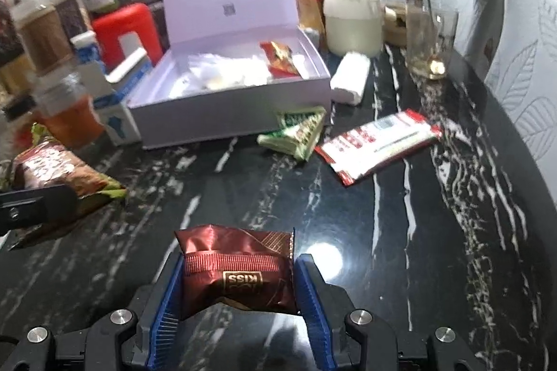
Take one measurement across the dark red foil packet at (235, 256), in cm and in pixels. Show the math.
Physical size ≈ 3.4 cm
Edges: (234, 227), (237, 308)
Size in pixels = √((237 - 234)² + (308 - 227)²) = 81 px
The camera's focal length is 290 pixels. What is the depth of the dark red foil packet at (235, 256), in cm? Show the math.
Depth = focal length · physical size / size in pixels = 290 · 3.4 / 81 = 12.2 cm
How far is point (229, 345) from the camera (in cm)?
16.3
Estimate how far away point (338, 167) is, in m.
0.253
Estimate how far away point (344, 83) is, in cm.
33.4
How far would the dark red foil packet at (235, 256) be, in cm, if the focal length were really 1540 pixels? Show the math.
Depth = focal length · physical size / size in pixels = 1540 · 3.4 / 81 = 64.6 cm
